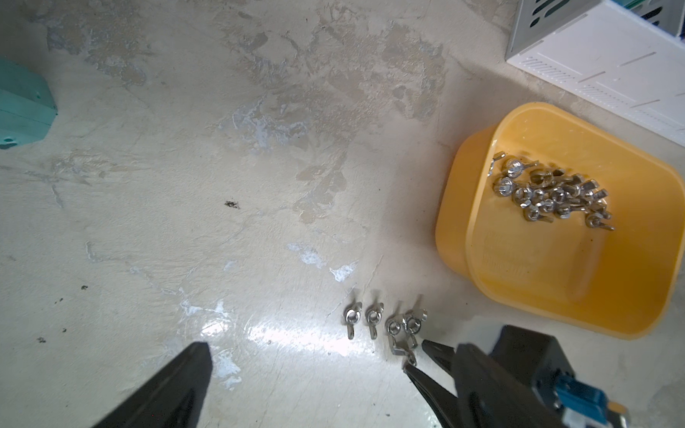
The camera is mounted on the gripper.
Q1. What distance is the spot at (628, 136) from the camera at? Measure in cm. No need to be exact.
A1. ~33 centimetres

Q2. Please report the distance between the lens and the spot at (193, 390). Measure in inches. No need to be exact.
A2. ~3 inches

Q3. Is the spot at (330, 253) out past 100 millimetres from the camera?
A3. yes

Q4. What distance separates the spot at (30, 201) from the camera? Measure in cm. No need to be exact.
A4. ~19 centimetres

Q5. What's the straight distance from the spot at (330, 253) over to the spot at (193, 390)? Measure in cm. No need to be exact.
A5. ~18 centimetres

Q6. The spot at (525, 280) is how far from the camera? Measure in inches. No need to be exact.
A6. ~12 inches

